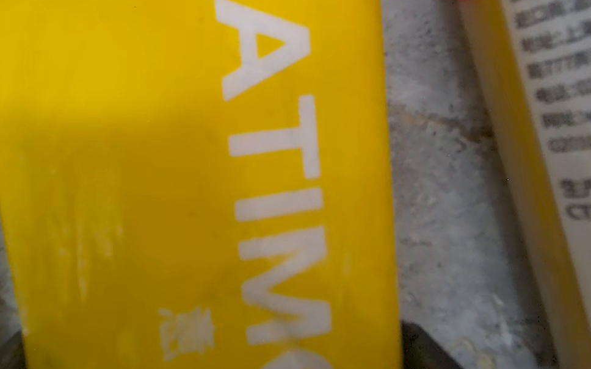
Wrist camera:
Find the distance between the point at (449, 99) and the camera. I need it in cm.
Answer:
9.9 centimetres.
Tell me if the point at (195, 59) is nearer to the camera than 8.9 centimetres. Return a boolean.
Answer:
true
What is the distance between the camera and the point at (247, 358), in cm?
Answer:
The point at (247, 358) sits about 7.6 centimetres away.
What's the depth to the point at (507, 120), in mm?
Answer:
Maybe 89 millimetres.
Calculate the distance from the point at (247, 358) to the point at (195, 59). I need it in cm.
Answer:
Around 4.9 centimetres, point to point.
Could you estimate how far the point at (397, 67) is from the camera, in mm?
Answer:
That's 96 millimetres.
